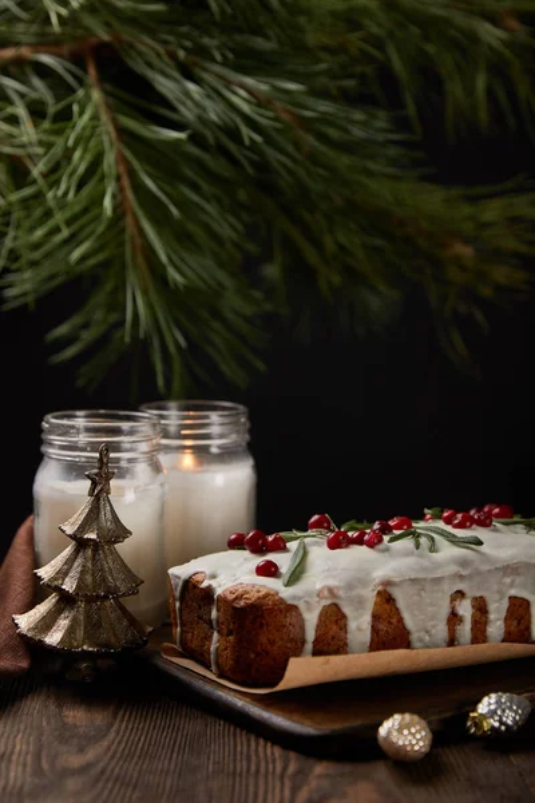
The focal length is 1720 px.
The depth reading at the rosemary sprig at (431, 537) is 103.7 cm.
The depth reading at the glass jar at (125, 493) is 108.0 cm.
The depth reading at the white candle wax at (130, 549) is 108.2 cm.
